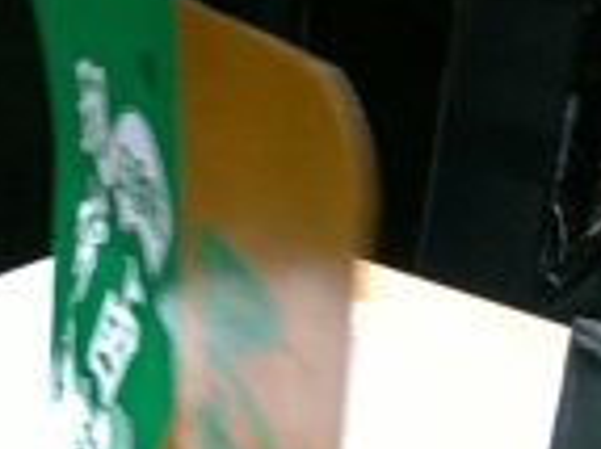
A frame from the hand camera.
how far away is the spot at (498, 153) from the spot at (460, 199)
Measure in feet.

About 0.3 feet.

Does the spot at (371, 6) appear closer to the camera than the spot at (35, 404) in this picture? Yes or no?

No.

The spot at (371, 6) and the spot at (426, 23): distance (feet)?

About 0.3 feet.

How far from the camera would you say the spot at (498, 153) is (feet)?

About 5.2 feet.

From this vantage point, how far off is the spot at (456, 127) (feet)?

About 5.0 feet.

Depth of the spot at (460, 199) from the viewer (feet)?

About 5.2 feet.

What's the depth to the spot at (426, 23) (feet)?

About 4.8 feet.

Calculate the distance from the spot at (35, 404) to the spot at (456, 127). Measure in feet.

About 3.8 feet.

